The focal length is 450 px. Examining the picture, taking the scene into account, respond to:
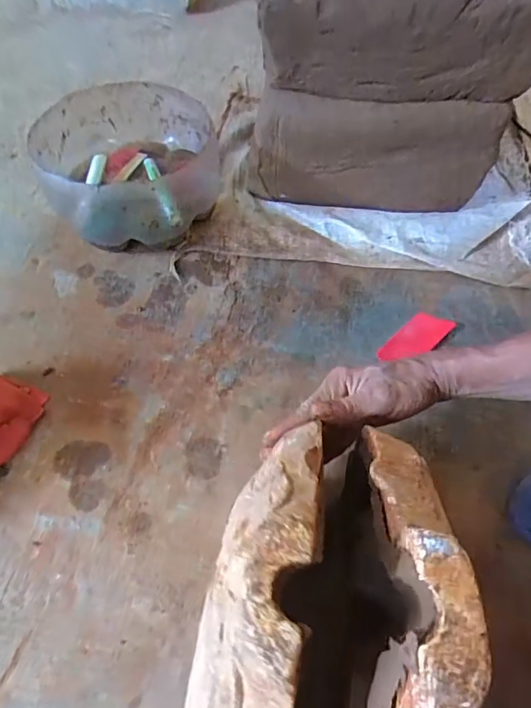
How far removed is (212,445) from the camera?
499mm

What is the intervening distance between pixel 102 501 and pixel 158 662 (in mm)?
157

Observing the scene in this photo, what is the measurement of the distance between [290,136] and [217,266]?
0.643 ft

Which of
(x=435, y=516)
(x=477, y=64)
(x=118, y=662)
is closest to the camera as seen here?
(x=435, y=516)

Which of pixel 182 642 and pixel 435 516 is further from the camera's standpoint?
pixel 182 642

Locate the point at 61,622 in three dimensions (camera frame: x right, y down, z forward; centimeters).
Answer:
(-18.8, 24.7, 41.3)

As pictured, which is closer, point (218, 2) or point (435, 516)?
point (435, 516)

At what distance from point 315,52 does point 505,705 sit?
667 millimetres

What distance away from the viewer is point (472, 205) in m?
0.69

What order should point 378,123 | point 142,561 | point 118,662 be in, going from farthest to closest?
1. point 378,123
2. point 142,561
3. point 118,662

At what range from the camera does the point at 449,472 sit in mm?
490

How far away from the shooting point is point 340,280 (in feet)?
2.03

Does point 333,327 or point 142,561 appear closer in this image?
point 142,561

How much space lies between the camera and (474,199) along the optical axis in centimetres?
69.5

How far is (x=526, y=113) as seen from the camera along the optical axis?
0.82m

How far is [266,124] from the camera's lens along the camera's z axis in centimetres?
57.9

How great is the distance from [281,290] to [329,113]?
0.23m

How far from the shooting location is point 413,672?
7.13 inches

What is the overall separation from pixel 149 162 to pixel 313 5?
0.33 meters

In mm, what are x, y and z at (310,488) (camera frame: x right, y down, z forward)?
(26, 77, 257)

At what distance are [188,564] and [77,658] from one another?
0.12 m

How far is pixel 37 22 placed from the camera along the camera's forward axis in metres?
1.00

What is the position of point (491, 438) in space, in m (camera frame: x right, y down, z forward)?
(0.252, 0.095, 0.500)
